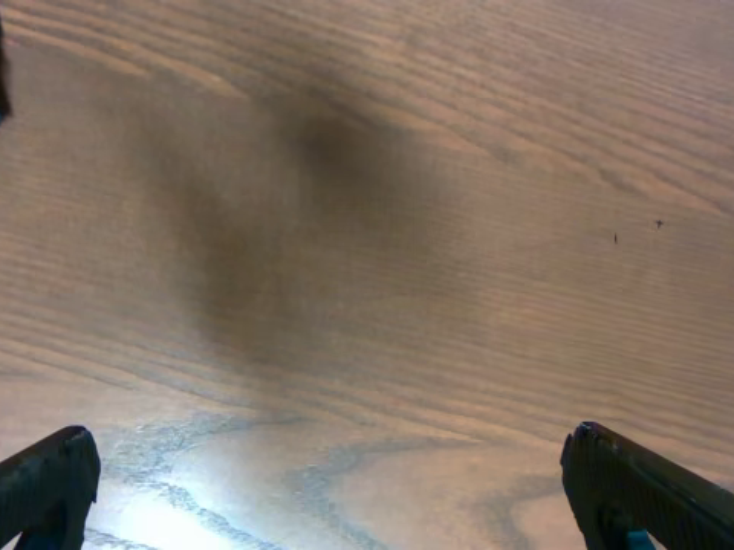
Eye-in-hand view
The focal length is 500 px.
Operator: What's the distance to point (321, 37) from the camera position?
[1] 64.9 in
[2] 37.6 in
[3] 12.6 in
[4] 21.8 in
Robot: [3] 12.6 in
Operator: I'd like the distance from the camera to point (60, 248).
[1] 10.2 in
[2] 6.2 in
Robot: [1] 10.2 in
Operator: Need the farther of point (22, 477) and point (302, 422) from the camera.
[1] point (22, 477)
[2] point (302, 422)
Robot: [2] point (302, 422)
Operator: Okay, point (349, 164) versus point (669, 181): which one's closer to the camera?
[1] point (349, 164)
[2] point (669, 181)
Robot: [1] point (349, 164)
